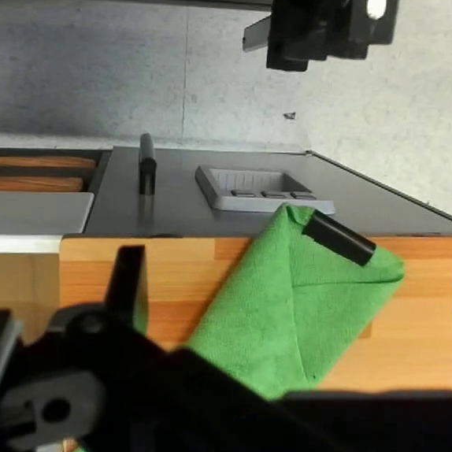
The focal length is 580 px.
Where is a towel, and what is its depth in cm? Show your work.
Location: (286, 304)
Edges: (237, 264), (351, 342)
Apparent span = √((351 - 237)² + (342 - 264)²) = 138 px
Real span ≈ 9.2 cm
Distance = focal length · real span / apparent span = 580 · 9.2 / 138 = 38.7 cm
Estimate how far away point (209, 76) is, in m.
0.94
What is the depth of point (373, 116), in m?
0.99
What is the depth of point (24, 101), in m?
0.92
